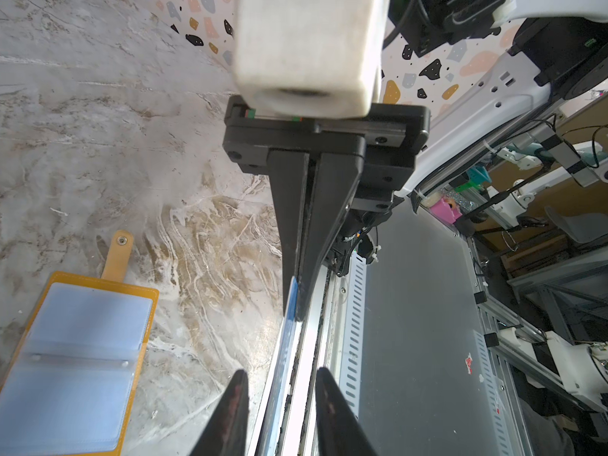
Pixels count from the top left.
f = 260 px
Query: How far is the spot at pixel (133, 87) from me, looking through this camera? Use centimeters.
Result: 42.9cm.
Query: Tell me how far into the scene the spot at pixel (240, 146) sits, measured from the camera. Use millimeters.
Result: Close to 132mm.
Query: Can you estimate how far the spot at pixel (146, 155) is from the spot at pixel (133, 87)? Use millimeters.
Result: Looks like 143mm.
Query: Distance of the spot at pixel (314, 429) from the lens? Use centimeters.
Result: About 32.5cm.
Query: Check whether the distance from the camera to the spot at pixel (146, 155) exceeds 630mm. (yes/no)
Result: No
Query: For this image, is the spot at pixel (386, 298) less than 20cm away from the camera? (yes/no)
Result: No
